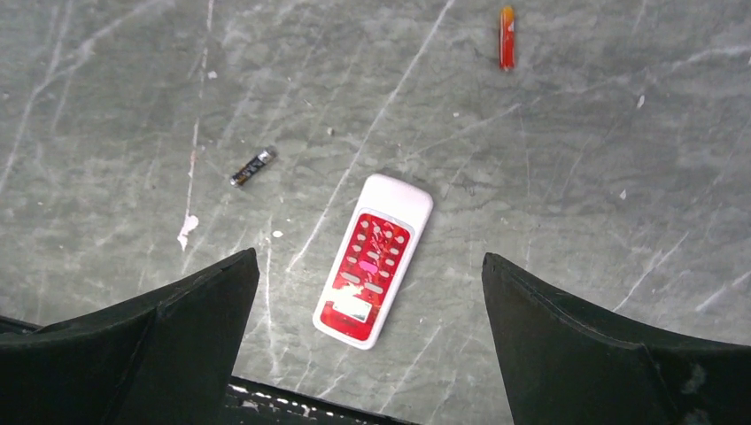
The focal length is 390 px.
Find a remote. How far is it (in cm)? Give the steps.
Position in the image: (395, 205)
Edge pixels: (339, 339), (403, 182)
Apparent span = √((403 − 339)² + (339 − 182)²) = 170 px
Real span ≈ 13.3 cm
Depth = focal length × real span / apparent span = 390 × 13.3 / 170 = 30.5 cm
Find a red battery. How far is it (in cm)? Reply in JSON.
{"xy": [501, 37], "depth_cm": 27.3}
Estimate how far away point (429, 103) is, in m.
0.29
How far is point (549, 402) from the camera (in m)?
0.09
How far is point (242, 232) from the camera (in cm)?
32.4
